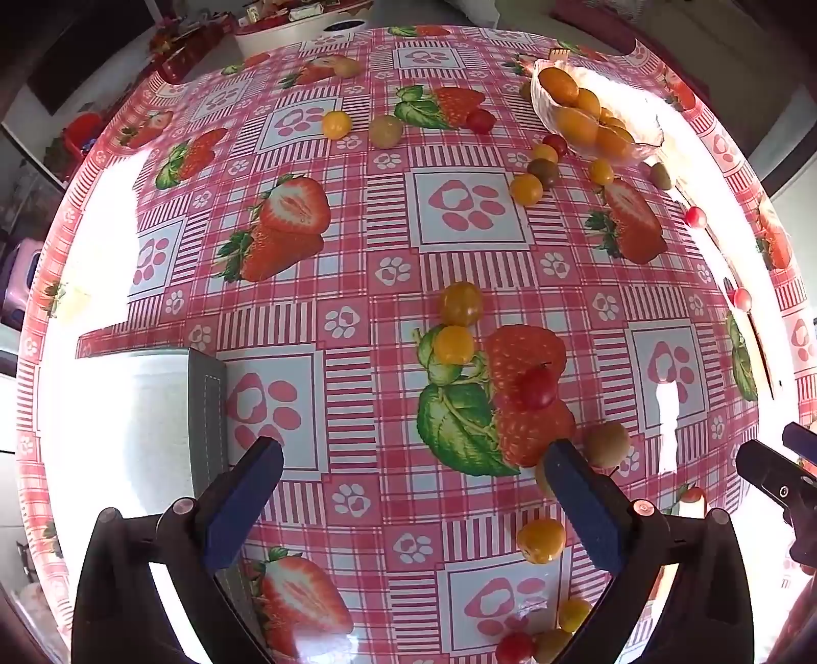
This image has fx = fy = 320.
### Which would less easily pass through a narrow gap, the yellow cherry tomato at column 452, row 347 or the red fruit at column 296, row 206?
The red fruit

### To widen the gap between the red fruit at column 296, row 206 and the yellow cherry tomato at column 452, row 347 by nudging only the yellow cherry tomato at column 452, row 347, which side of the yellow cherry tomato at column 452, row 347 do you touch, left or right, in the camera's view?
Left

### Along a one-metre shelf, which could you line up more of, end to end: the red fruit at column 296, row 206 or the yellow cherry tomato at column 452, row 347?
The yellow cherry tomato

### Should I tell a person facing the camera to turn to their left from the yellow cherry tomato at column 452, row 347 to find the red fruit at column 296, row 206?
No

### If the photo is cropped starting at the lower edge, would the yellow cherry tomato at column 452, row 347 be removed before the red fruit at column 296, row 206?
Yes

